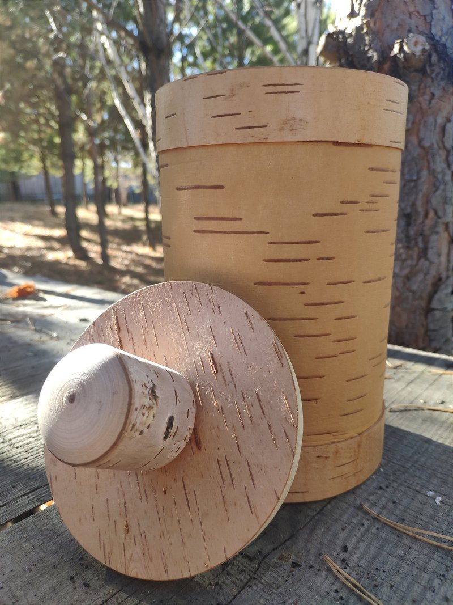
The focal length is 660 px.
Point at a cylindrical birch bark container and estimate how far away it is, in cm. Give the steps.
Position in the image: (295, 233)
Edges: (253, 70), (359, 481)
Size in pixels = sqrt((359 - 253)^2 + (481 - 70)^2) = 424 px
Actual size: about 17.0 cm
Depth = focal length * actual size / size in pixels = 660 * 17.0 / 424 = 26.5 cm
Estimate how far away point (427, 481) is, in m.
0.290
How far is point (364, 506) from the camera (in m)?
0.274
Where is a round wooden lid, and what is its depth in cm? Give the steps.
Position in the image: (215, 451)
Edges: (152, 577), (232, 296)
Size in pixels = sqrt((232 - 152)^2 + (577 - 296)^2) = 292 px
Actual size: about 10.6 cm
Depth = focal length * actual size / size in pixels = 660 * 10.6 / 292 = 24.0 cm
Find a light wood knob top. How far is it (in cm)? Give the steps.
Position in the image: (114, 411)
Edges: (39, 401), (193, 421)
Size in pixels = sqrt((193 - 39)^2 + (421 - 401)^2) = 155 px
Actual size: about 5.2 cm
Depth = focal length * actual size / size in pixels = 660 * 5.2 / 155 = 22.1 cm
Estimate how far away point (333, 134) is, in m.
0.250
